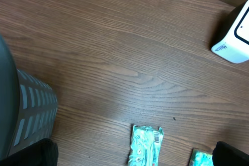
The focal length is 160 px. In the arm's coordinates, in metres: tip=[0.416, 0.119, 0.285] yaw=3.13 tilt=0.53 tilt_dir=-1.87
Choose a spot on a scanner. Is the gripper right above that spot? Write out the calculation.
Scanner: pixel (246, 27)
Where the gripper would land: (111, 111)
Offset right in the image ≈ 0.289 m
Offset up in the image ≈ 0.190 m
Image right, in the arm's axes = (cos(yaw), sin(yaw)) = (cos(3.13), sin(3.13)) = (-1.000, 0.012)
Image up, in the arm's axes = (-sin(yaw), cos(yaw)) = (-0.012, -1.000)
Move = offset right · image right + offset up · image up = 0.289 · (-1.000, 0.012) + 0.190 · (-0.012, -1.000) = (-0.291, -0.187) m
Goal = tip + move = (0.416, 0.119) + (-0.291, -0.187) = (0.125, -0.068) m
Length of the move = √((-0.291)² + (-0.187)²) = 0.346 m
Lined up (within 0.02 m)? 0.346 ≥ 0.02, so no
